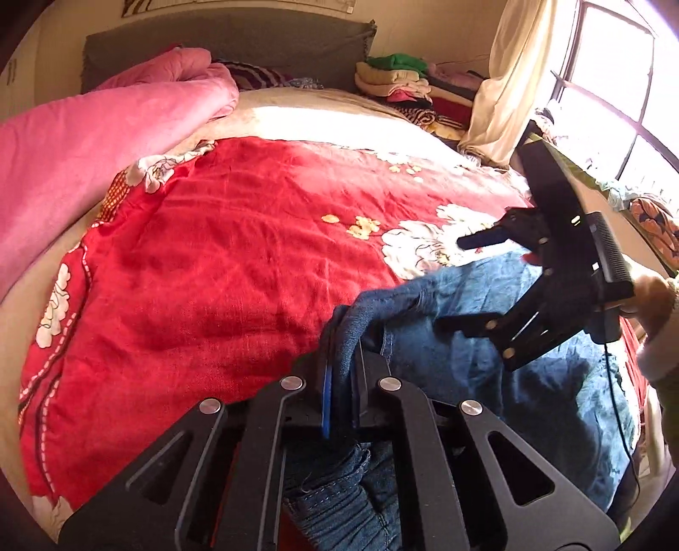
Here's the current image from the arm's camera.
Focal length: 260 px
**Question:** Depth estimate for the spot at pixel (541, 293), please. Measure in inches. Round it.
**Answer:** Approx. 5 inches

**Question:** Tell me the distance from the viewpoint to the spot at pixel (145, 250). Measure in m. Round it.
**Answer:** Approx. 0.20 metres

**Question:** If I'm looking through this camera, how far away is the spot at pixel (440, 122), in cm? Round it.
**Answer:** Approx. 140 centimetres

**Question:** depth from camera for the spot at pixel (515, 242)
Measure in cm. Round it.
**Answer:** Approx. 19 centimetres

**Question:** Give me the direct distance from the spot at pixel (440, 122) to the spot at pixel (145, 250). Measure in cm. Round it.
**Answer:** Approx. 173 centimetres

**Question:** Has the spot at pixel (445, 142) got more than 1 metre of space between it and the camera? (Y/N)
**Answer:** Y

